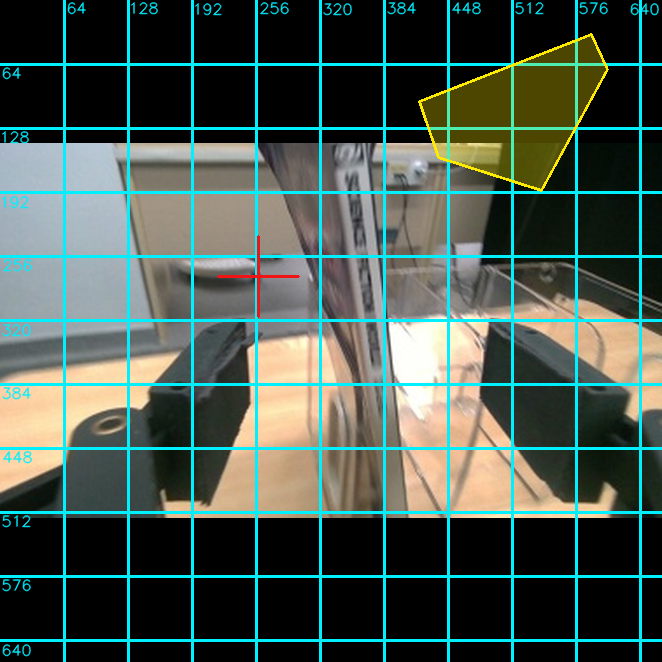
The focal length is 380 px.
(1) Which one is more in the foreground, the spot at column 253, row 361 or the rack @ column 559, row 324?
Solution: rack @ column 559, row 324
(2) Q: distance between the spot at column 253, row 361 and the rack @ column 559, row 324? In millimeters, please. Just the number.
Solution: 307
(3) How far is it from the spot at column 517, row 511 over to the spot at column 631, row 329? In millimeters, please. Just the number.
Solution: 168
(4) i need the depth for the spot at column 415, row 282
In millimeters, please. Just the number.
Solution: 319
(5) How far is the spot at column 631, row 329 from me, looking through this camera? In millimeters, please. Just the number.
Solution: 300
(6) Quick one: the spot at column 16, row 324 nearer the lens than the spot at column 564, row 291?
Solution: No
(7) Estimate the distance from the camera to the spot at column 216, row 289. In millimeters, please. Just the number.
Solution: 1869
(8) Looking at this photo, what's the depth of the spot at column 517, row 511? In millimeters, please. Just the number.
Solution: 284
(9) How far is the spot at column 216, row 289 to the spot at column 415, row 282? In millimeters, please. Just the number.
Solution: 1684
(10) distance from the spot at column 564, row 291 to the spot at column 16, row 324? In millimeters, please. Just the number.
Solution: 1652
